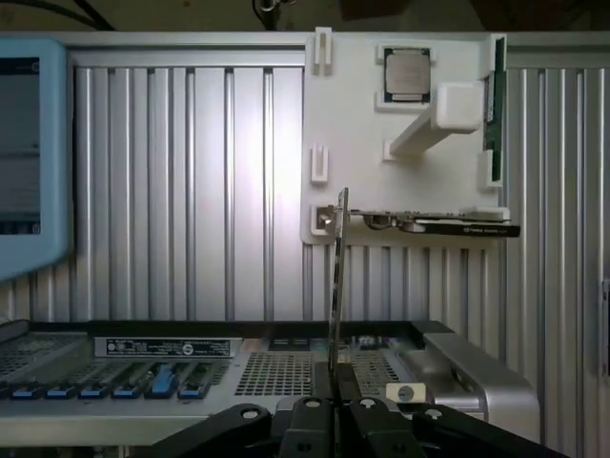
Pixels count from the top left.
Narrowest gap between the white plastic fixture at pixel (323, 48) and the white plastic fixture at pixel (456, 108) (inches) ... 3.5
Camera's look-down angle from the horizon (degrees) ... 89
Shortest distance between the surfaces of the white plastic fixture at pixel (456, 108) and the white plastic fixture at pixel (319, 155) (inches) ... 2.1
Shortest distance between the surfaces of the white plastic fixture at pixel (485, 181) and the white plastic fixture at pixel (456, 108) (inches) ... 2.6
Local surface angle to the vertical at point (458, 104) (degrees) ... 87
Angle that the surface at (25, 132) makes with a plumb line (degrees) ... 89
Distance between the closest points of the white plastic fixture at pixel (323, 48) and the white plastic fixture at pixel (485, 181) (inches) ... 6.5
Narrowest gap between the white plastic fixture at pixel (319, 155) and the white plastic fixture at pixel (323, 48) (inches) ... 2.8
